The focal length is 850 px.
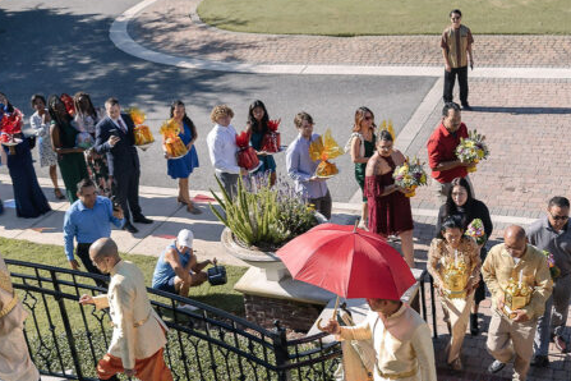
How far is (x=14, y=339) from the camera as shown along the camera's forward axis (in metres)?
6.79

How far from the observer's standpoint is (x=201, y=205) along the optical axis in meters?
13.0

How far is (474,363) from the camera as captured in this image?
8.49m

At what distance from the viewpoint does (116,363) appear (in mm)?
6830

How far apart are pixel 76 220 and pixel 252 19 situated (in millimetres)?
13896

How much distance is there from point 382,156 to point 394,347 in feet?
12.4

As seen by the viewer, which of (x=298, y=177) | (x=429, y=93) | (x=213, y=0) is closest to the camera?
(x=298, y=177)

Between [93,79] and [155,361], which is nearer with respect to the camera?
[155,361]

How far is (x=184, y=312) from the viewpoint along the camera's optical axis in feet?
23.9

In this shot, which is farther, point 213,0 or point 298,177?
point 213,0

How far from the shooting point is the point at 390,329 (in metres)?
6.07

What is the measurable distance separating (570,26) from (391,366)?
15.1m

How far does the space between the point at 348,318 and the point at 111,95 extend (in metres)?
12.1

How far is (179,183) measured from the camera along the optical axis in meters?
13.0

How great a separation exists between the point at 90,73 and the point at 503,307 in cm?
1433

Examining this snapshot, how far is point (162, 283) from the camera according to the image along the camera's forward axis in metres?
9.60

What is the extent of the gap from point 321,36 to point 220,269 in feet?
36.8

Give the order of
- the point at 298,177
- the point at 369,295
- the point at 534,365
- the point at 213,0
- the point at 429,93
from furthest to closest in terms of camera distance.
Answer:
the point at 213,0
the point at 429,93
the point at 298,177
the point at 534,365
the point at 369,295

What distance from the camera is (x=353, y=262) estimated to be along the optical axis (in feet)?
20.4

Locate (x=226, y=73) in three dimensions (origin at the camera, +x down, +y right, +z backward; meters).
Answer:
(-2.56, -1.30, -18.98)

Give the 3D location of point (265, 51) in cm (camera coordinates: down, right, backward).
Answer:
(-321, -48, -2009)

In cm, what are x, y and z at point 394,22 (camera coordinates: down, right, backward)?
(-407, 265, -2104)

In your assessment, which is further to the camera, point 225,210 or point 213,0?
point 213,0
